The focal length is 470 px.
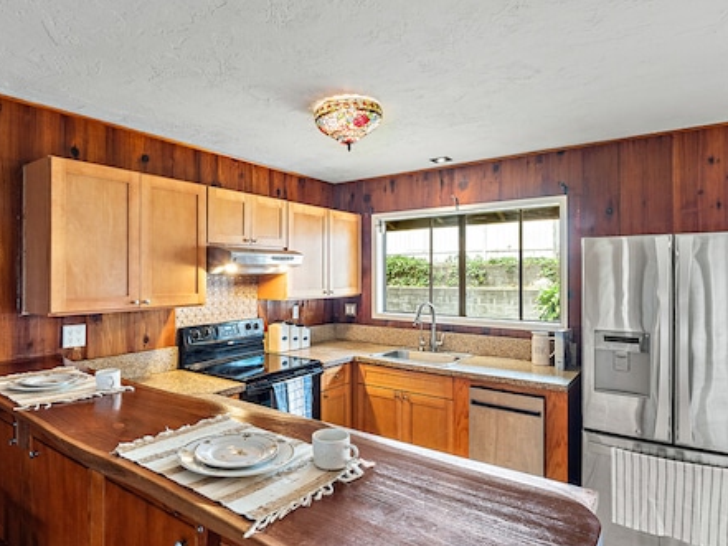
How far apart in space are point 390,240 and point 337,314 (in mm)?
876

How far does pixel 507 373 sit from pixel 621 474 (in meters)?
0.78

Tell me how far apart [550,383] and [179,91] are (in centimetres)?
255

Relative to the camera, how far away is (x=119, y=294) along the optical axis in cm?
242

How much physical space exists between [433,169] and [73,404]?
125 inches

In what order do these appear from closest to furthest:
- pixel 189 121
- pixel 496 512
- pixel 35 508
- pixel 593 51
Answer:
pixel 496 512 → pixel 35 508 → pixel 593 51 → pixel 189 121

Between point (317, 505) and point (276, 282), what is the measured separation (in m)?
2.68

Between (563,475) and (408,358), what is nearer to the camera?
(563,475)

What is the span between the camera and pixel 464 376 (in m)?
3.16

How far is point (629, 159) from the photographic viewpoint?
3269 millimetres

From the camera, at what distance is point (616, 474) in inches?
103

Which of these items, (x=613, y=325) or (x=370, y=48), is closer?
(x=370, y=48)

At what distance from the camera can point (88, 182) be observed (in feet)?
7.52

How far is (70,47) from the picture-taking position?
1.78 m

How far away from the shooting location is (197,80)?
6.95 ft

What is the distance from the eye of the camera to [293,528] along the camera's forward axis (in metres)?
0.91

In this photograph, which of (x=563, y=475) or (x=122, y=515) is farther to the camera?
(x=563, y=475)

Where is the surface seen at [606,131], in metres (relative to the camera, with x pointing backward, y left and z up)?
(-3.09, -1.46, 0.86)

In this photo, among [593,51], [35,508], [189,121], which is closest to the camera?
[35,508]

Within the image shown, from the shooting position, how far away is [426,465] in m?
1.25

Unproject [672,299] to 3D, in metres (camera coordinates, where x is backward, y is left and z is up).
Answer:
(-2.55, -1.53, -0.14)

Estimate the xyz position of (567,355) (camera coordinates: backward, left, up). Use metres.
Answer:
(-3.31, -1.34, -0.56)

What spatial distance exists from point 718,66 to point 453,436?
238 cm
